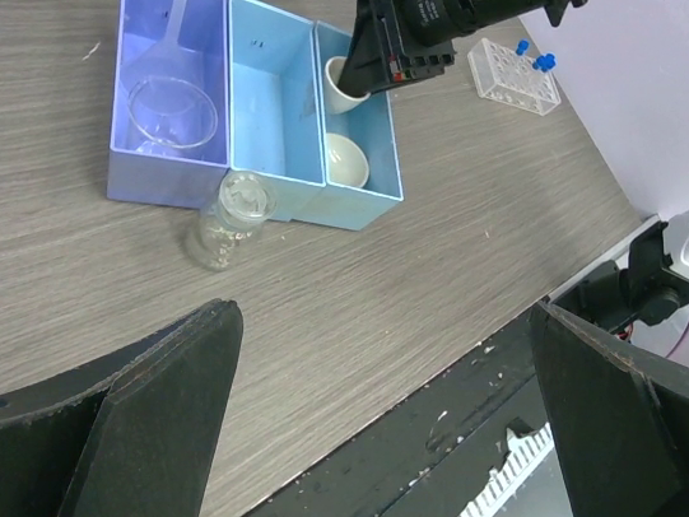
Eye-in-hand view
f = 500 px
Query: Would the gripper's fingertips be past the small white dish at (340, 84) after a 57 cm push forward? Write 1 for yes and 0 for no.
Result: 1
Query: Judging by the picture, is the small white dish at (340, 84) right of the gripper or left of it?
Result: Left
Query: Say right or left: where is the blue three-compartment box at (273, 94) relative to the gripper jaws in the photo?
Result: Left
